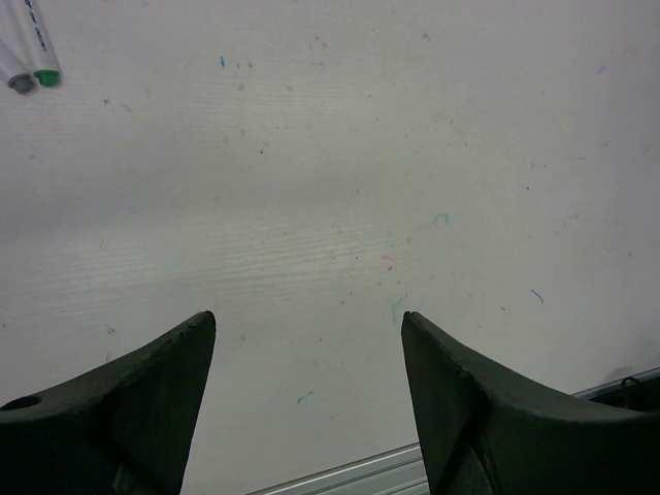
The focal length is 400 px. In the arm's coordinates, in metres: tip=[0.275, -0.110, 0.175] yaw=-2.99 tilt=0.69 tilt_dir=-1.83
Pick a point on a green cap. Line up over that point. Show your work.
Green cap: at (48, 77)
Spot straight below the gripper: (251, 237)
Offset right in the picture ≈ -0.117 m
Offset up in the picture ≈ 0.104 m
Picture right, in the arm's axes = (cos(yaw), sin(yaw)) = (cos(-2.99), sin(-2.99)) = (-0.989, -0.151)
Picture up, in the arm's axes = (-sin(yaw), cos(yaw)) = (0.151, -0.989)
Move = offset right × picture right + offset up × picture up = -0.117 × (-0.989, -0.151) + 0.104 × (0.151, -0.989) = (0.131, -0.085) m
Goal = tip + move = (0.275, -0.110) + (0.131, -0.085) = (0.406, -0.195) m
Length of the move = √(0.131² + (-0.085)²) = 0.156 m
Lined up before moving (within 0.02 m)? 0.156 ≥ 0.02, so no
